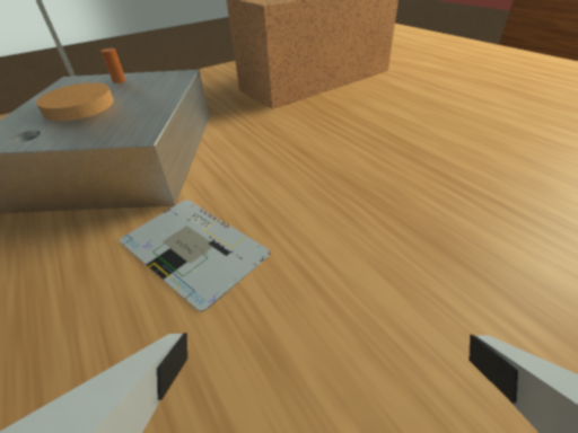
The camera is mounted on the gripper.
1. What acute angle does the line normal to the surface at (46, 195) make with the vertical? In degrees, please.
Roughly 90 deg
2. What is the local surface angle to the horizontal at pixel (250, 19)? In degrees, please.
Roughly 90 deg
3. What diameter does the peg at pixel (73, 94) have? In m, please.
Roughly 0.05 m
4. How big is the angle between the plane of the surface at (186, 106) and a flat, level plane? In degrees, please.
Roughly 90 deg
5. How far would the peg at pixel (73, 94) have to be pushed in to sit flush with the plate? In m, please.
Roughly 0.01 m
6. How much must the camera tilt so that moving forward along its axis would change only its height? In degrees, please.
Roughly 49 deg
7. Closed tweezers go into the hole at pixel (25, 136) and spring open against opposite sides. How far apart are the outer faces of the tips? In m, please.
Roughly 0.02 m
